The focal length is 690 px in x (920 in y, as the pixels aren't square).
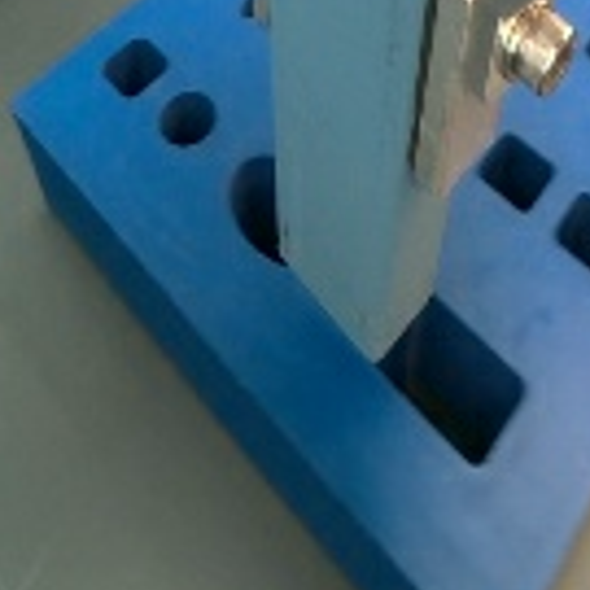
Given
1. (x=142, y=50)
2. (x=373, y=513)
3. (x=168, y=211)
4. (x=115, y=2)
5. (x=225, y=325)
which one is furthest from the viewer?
(x=115, y=2)

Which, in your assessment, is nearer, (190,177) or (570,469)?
(570,469)

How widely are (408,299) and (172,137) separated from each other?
130mm

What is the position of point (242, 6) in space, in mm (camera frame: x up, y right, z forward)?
(93, -22, 288)

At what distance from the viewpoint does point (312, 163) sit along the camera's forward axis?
165mm

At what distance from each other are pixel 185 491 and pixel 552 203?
151 millimetres

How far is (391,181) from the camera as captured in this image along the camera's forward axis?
14.4cm

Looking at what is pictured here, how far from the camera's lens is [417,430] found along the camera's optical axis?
0.669 ft

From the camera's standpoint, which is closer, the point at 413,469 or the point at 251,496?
the point at 413,469

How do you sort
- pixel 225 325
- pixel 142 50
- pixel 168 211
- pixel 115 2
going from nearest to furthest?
pixel 225 325
pixel 168 211
pixel 142 50
pixel 115 2

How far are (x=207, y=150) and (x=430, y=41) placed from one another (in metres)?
0.15

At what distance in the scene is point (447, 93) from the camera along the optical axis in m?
0.12

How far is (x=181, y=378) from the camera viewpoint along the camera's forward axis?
27.0 cm

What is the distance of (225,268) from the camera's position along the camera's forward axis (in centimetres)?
23.1

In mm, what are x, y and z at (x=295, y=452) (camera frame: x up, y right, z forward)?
(-35, 0, 207)

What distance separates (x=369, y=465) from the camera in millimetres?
200

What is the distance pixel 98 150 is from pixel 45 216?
65 millimetres

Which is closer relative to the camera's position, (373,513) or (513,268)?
(373,513)

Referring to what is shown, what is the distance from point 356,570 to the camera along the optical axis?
223 mm

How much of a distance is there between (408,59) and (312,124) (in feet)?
0.13

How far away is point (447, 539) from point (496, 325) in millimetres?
55

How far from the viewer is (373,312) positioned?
0.574ft

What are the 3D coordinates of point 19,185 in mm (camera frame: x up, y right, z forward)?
(38, -126, 315)
